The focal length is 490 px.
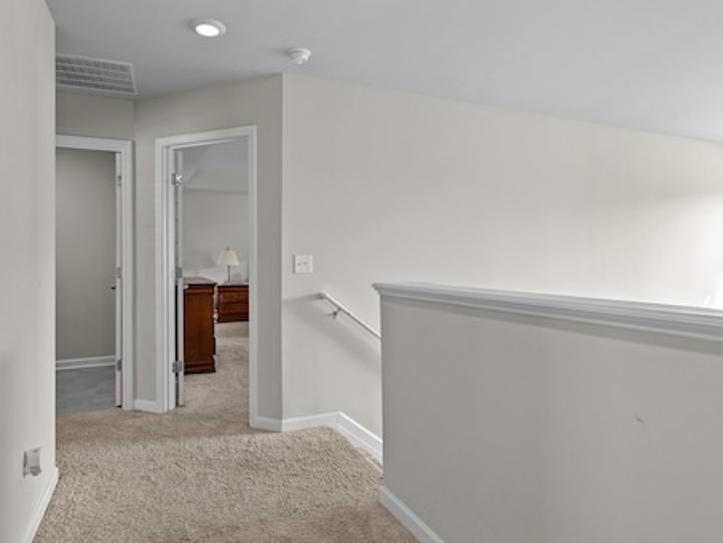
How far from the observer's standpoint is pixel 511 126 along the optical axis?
4.18 metres

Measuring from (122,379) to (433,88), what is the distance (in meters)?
3.16

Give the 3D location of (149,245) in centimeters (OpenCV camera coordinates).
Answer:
(-158, -20, 355)

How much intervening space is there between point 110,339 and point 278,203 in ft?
10.2

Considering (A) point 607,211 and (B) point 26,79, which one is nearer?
(B) point 26,79

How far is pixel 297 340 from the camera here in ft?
10.7

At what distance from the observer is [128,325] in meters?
3.58

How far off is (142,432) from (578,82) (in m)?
3.82

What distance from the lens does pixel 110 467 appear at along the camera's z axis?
2625 millimetres

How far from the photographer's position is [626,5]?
2442 millimetres

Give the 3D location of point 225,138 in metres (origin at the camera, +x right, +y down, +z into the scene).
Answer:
(-0.95, -0.92, 3.34)

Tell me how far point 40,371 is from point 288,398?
59.0 inches

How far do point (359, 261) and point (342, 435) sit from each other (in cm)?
117

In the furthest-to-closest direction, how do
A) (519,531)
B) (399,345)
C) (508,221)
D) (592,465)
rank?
(508,221) → (399,345) → (519,531) → (592,465)

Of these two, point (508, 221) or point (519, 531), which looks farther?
point (508, 221)

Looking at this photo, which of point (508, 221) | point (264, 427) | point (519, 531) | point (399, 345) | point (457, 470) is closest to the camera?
point (519, 531)

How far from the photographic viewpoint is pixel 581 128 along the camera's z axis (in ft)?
15.0

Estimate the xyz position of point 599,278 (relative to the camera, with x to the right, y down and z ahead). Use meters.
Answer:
(2.23, 0.06, 4.74)

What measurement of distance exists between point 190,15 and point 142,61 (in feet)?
2.27

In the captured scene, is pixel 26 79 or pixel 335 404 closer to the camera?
pixel 26 79

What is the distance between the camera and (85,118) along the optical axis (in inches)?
136

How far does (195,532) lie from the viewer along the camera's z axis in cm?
203

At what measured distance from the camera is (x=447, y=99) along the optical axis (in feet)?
12.6
